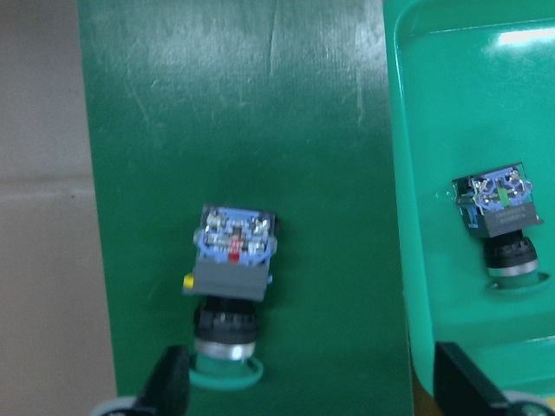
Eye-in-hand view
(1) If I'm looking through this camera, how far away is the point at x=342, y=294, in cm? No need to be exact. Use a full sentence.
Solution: In this image, the depth of the point at x=342, y=294 is roughly 20 cm.
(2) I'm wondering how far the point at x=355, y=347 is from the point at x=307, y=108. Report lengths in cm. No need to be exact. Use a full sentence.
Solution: Taking depth into account, the point at x=307, y=108 and the point at x=355, y=347 are 12 cm apart.
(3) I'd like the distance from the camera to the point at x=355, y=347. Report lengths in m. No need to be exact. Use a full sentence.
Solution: The point at x=355, y=347 appears at a camera distance of 0.20 m.
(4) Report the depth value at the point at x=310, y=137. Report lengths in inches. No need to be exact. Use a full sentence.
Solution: The point at x=310, y=137 is at a depth of 8 in.
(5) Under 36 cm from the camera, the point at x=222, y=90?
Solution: Yes
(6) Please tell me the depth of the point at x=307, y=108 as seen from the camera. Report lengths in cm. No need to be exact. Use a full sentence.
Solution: The z-distance from the camera to the point at x=307, y=108 is 20 cm.
